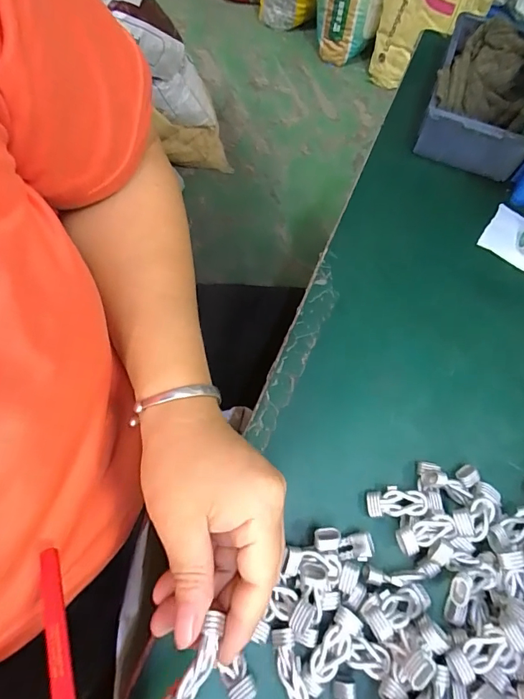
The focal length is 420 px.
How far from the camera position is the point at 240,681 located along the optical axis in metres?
0.244

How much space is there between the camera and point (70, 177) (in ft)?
0.688

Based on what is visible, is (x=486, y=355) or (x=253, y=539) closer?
(x=253, y=539)

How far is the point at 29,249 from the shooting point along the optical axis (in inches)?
6.99

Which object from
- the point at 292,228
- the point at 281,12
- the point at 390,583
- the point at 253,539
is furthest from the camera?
the point at 281,12

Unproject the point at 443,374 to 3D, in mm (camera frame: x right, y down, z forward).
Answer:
(134, 16, 306)

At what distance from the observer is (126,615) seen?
39.4cm

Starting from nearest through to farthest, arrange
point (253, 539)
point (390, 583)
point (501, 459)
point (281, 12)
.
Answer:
point (253, 539)
point (390, 583)
point (501, 459)
point (281, 12)

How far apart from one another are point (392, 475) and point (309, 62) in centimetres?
172.6

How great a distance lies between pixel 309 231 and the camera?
3.857ft

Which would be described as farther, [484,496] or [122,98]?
[484,496]

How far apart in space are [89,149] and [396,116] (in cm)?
29.2

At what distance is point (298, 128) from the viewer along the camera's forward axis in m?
1.347

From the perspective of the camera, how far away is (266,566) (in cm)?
20.6

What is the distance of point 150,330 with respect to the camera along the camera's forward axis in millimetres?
248

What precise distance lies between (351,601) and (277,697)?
0.063 metres

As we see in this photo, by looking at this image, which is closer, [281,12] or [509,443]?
[509,443]

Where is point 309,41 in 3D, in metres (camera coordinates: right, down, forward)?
(0.186, -1.182, 1.500)

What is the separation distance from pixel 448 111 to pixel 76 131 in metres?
0.284

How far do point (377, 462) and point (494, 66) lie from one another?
0.336 metres

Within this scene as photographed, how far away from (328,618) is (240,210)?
1136 millimetres

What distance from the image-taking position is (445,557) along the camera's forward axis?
253mm

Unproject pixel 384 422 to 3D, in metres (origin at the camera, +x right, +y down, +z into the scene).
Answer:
(0.087, 0.049, 0.296)
